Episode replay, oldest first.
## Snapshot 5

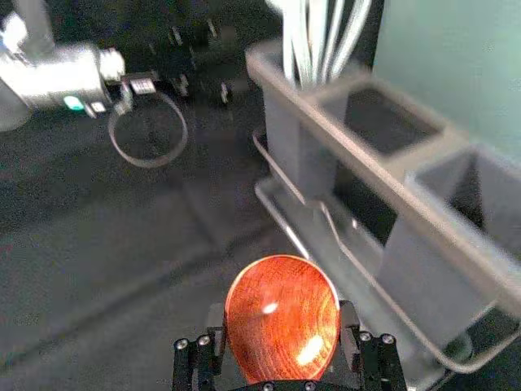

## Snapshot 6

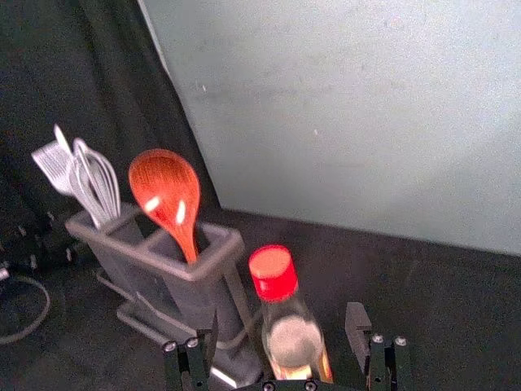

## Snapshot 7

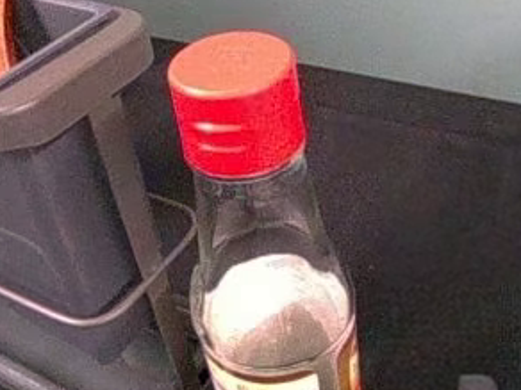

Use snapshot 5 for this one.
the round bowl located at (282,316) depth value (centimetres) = 16.2
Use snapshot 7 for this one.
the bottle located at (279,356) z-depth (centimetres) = 19.2
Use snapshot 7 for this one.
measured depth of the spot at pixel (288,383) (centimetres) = 19.8
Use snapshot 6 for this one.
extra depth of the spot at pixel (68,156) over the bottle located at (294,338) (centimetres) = 11.9
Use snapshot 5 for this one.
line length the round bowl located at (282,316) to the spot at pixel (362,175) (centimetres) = 8.5
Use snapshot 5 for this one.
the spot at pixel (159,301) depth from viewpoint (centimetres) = 30.2
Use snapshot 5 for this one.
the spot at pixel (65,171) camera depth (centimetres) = 42.7
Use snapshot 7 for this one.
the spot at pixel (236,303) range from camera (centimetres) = 18.5
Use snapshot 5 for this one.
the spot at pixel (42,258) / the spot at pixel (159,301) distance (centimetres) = 14.7
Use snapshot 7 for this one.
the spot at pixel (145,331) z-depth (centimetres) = 27.4
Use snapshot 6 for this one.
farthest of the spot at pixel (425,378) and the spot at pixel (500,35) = spot at pixel (500,35)
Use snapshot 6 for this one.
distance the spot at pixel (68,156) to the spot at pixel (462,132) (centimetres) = 67.9
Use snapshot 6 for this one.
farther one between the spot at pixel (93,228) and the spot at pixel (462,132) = spot at pixel (462,132)
